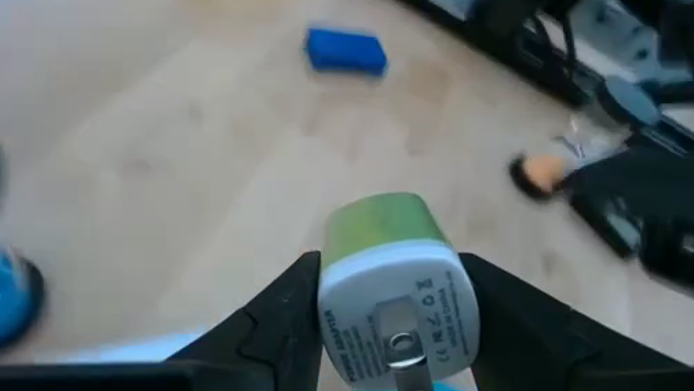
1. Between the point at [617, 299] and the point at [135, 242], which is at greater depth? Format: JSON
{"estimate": "point at [617, 299]"}
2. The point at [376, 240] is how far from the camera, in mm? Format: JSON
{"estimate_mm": 89}
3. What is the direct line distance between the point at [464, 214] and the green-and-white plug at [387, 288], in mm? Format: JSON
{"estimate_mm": 240}
